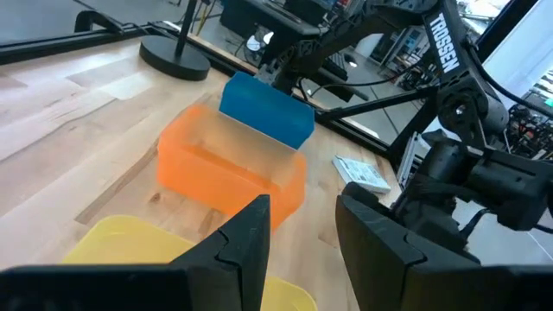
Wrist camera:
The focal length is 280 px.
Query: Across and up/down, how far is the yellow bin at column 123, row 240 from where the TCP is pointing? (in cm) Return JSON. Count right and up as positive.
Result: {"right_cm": -14.6, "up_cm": -9.5}
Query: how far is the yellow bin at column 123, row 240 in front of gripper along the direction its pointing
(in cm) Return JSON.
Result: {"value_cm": 10.6}
